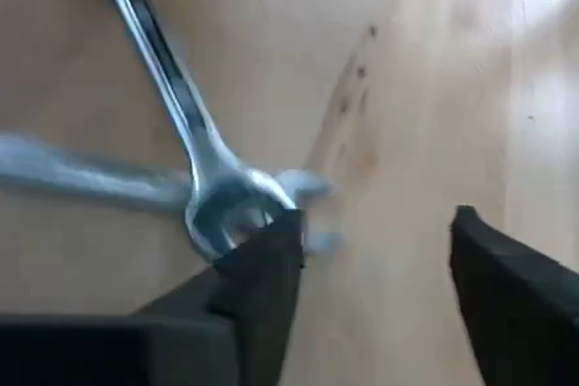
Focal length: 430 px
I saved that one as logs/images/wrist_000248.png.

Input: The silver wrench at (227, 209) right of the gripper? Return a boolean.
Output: false
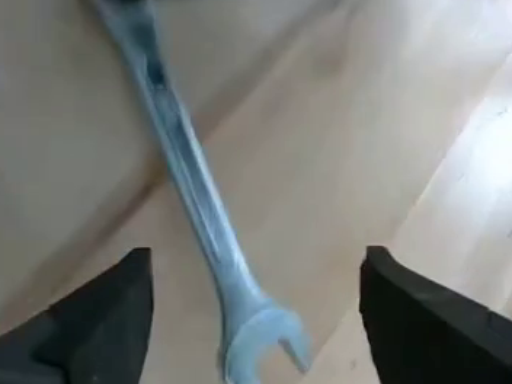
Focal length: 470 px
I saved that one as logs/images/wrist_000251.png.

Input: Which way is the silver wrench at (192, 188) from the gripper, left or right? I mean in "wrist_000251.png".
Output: left
